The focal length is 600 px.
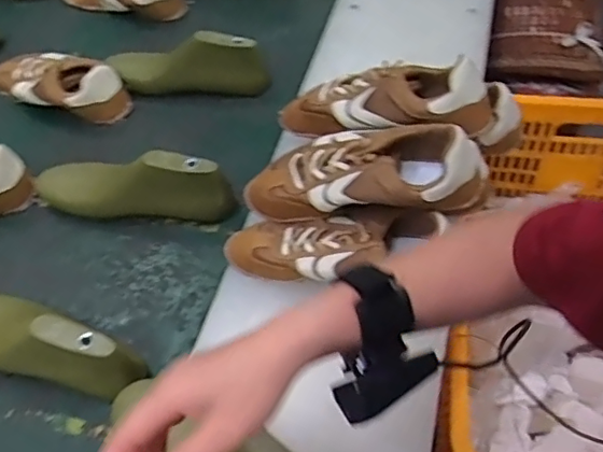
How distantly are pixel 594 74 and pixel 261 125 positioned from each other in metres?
0.676

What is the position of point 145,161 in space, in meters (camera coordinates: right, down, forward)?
(-0.183, -0.075, 0.715)

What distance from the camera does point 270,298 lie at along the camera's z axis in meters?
0.648

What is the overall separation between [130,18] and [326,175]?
700 mm

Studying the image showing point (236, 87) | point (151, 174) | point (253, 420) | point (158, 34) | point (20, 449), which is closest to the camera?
point (253, 420)

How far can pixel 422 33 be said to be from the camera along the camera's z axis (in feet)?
3.343

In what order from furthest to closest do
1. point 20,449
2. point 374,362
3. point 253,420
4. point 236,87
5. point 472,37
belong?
point 472,37 > point 236,87 > point 20,449 > point 374,362 > point 253,420

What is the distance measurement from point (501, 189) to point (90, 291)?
786mm

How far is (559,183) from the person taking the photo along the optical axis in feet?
3.694

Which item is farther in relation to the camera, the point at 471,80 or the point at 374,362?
the point at 471,80

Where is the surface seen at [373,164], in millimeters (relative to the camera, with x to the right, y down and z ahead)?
(70, -60, 589)

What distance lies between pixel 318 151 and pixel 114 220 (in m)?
0.296

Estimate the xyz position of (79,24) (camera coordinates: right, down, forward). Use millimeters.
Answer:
(-438, -398, 1201)

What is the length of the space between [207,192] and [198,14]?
18.38 inches

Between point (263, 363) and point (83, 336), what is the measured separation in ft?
1.002

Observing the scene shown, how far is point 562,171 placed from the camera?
1.101 m

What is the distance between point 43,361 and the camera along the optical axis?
620 mm

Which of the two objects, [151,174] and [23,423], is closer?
[23,423]

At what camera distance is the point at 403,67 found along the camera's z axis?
663mm

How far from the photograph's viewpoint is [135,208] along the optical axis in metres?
0.760

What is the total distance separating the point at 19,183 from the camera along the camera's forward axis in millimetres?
808

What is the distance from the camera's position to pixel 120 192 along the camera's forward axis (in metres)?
0.738

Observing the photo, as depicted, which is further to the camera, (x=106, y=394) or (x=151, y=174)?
(x=151, y=174)
